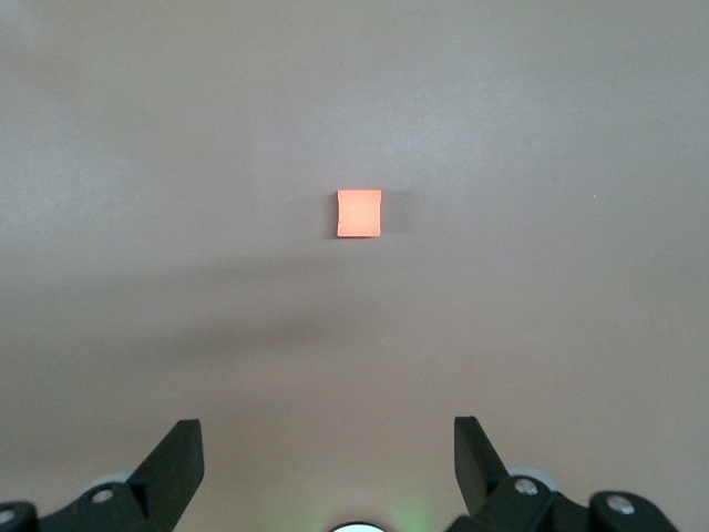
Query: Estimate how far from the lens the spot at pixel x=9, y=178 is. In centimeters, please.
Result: 62.8 centimeters.
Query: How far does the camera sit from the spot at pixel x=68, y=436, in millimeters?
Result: 705 millimeters.
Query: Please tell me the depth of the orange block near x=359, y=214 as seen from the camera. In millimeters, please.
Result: 604 millimeters.
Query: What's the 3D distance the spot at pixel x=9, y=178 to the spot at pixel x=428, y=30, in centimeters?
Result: 64.5 centimeters.
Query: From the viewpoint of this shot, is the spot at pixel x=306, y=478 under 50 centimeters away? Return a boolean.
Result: False
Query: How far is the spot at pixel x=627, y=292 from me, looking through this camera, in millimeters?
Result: 663 millimeters.
